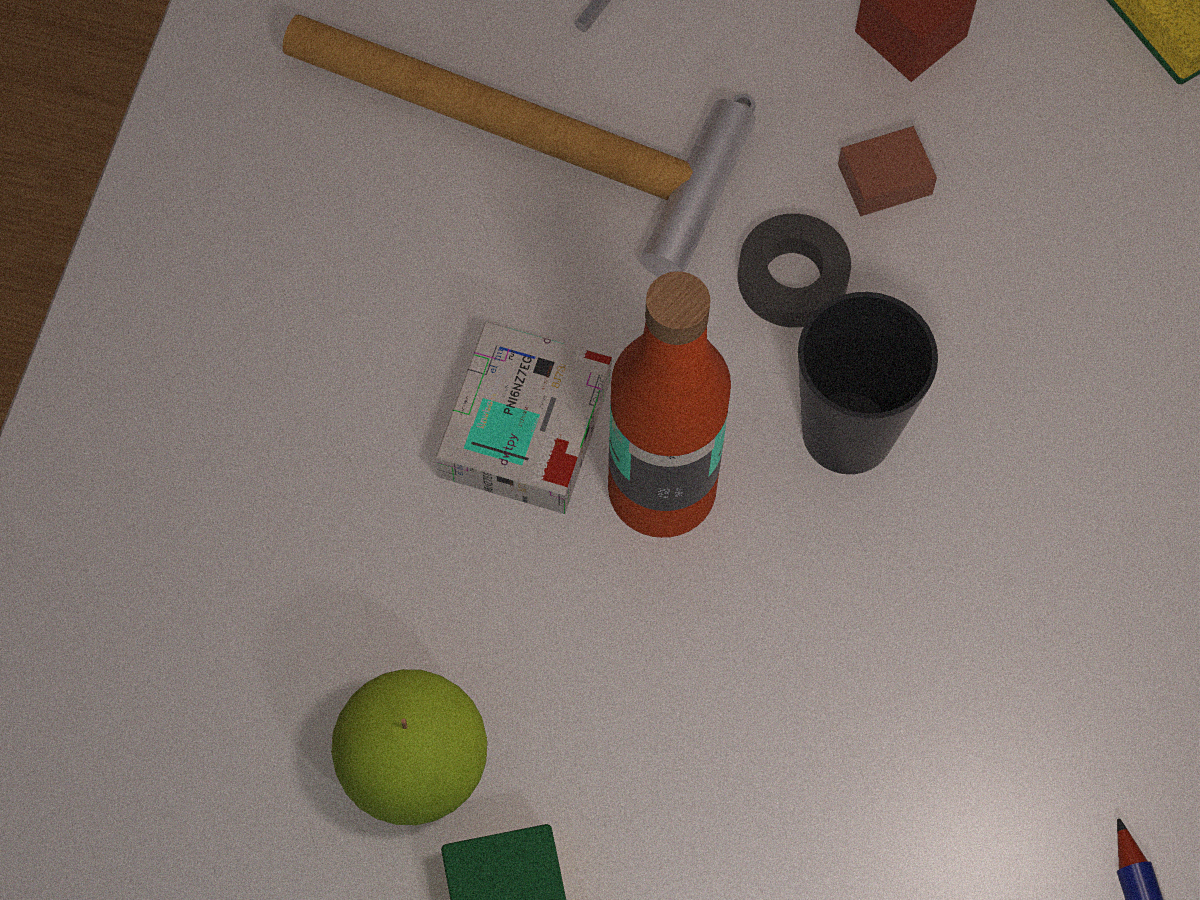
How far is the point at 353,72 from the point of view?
142.8 centimetres

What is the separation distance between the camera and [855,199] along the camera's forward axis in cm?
141.2

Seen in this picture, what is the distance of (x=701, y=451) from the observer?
1.236 meters

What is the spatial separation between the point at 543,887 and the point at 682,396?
259 mm

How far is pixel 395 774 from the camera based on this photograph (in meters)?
1.213

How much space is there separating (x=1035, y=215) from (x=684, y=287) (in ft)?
1.168

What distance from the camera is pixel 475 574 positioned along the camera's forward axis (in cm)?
132.6

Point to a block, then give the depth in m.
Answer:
[887,171], 1.402 m

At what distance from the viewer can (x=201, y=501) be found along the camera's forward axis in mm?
1341

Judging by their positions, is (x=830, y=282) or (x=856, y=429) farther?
(x=830, y=282)

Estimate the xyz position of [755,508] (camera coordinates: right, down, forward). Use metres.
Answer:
(0.086, 0.032, 1.343)

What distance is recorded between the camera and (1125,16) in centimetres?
146.3

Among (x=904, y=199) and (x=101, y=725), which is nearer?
(x=101, y=725)

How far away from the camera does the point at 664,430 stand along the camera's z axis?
1.205 m

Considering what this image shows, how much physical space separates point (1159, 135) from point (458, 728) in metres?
0.558

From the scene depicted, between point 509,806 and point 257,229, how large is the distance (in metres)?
0.372

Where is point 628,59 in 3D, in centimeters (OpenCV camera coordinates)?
(1.7, -23.3, 145.4)
